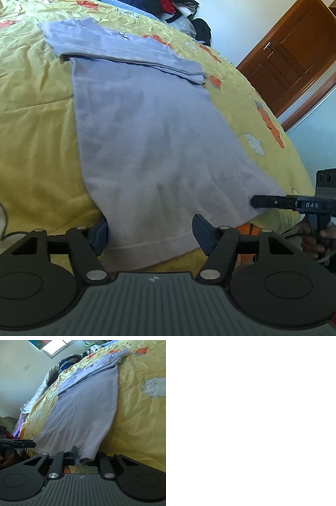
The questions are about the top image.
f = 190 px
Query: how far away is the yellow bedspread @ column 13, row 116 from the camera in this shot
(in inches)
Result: Around 5.7 in
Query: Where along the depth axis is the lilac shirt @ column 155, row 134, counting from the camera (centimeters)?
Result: Around 23.9 cm
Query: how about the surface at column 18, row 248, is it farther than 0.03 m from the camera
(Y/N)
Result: Y
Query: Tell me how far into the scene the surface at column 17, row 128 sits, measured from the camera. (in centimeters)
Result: Around 14.1 cm
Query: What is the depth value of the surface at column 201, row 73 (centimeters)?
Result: Around 44.8 cm
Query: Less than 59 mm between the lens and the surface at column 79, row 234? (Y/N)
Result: N
